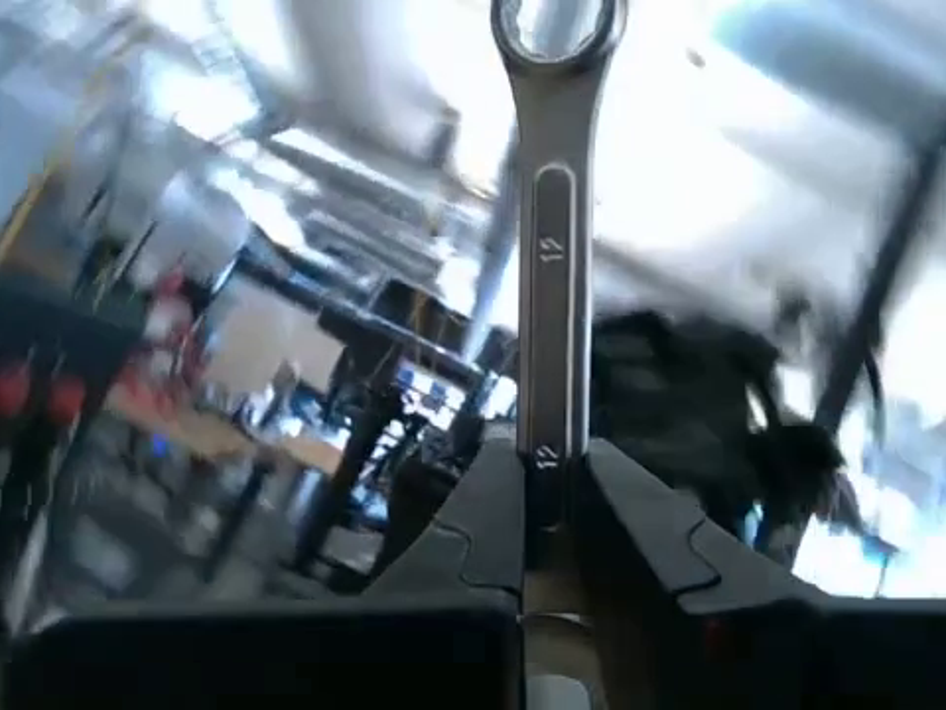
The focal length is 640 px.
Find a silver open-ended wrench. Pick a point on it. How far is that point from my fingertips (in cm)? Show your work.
Where the fingertips would meet: at (549, 473), depth ≈ 11.0 cm
Silver open-ended wrench: at (556, 85), depth ≈ 9.1 cm
Ahead = object depth - fingertip depth = 9.1 - 11.0 = -1.9 cm
Right of the fingertips ≈ -0.1 cm
Down from the fingertips ≈ -5.9 cm
Straight-line distance = √(ahead² + right² + down²) = √((-1.9)² + (-0.1)² + (-5.9)²) = 6.2 cm
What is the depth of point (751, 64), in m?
2.40
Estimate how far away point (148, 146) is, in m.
4.50
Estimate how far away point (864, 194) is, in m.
2.69
